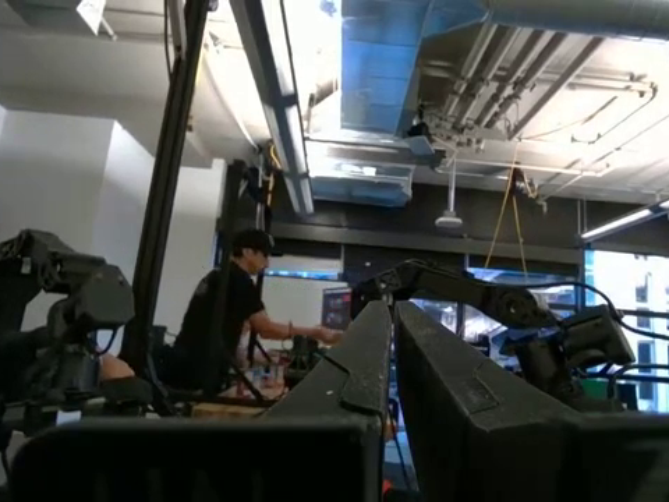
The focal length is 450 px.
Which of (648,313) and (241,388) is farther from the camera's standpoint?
(648,313)

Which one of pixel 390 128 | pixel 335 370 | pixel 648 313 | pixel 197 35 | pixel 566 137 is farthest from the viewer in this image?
pixel 648 313

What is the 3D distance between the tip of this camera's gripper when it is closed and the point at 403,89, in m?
2.777

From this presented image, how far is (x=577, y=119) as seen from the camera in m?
3.302

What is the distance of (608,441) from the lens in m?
0.035

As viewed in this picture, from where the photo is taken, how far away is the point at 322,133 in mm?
3680

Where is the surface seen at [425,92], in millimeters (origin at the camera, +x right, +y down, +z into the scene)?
(662, -1144, 3265)

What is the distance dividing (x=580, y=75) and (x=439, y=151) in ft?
3.912

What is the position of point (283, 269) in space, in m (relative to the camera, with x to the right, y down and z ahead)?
(-0.532, 0.198, 4.886)

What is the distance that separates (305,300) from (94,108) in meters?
2.537

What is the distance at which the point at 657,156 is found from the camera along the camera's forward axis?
360.0cm

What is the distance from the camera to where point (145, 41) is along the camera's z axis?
3071 millimetres

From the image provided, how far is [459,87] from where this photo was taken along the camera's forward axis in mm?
3104

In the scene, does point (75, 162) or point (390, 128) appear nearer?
point (390, 128)

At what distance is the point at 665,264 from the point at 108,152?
527.0 centimetres

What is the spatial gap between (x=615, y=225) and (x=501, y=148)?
1.522 metres

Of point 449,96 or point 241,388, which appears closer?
point 241,388

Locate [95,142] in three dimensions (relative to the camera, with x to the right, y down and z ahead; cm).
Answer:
(-189.6, -85.9, 370.9)

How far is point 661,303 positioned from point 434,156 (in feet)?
9.219

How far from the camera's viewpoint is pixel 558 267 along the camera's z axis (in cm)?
453.8

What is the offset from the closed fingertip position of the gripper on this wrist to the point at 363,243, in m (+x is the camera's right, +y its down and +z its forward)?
(0.289, -0.099, 4.705)

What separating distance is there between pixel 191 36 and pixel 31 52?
3.203 meters

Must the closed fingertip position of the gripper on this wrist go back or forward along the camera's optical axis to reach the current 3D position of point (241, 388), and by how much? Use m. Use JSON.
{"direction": "forward", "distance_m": 1.916}

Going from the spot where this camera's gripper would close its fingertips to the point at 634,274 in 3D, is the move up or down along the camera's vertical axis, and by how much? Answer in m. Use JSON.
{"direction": "down", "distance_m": 0.216}

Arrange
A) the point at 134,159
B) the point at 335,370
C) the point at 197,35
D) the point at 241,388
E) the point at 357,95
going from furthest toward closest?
the point at 134,159
the point at 357,95
the point at 241,388
the point at 197,35
the point at 335,370

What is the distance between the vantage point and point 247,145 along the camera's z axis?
13.827 feet

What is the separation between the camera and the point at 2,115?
3804 mm
